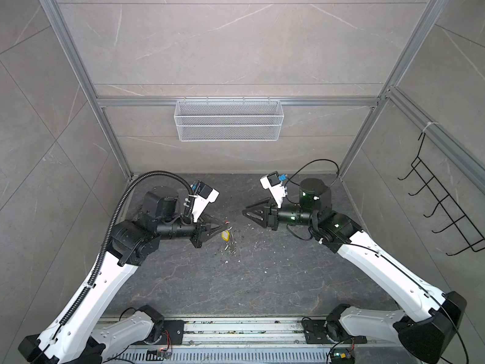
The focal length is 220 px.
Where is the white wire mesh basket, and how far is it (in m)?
(242, 123), 0.900 m
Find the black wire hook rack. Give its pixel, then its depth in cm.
(457, 217), 66.1 cm
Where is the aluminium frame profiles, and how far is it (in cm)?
(392, 94), 87.3 cm
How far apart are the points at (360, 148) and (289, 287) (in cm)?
76.4
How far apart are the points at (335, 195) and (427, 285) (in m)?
0.766
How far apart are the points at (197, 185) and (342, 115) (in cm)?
83.7
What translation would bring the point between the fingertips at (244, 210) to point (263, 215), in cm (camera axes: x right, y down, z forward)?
4.5, 1.0, -4.9
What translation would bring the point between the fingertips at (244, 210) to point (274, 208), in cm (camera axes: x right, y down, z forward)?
7.0, -1.1, -8.5
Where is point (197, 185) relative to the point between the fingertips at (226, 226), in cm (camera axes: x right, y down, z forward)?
-6.7, -10.8, -8.8
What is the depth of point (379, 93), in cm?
92.5
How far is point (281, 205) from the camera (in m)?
0.596
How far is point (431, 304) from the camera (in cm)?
39.8
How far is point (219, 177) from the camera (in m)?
1.212
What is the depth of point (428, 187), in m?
0.743
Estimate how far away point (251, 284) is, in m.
0.856
